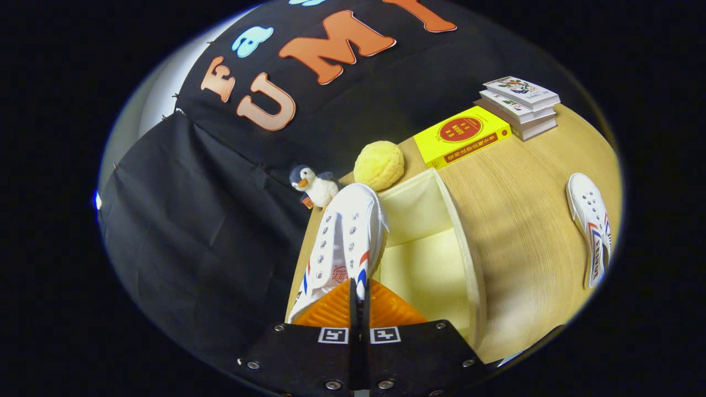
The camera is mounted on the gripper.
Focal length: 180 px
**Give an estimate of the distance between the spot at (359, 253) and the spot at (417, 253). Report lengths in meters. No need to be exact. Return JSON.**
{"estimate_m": 0.23}

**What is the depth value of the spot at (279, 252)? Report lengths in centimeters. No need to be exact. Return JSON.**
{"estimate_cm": 96}

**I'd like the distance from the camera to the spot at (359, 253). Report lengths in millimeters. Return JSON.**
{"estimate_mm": 146}

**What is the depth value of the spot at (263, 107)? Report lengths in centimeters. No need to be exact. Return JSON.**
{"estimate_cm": 63}

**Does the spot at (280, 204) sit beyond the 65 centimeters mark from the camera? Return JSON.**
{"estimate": true}

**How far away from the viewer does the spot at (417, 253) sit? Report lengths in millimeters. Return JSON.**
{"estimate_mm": 336}

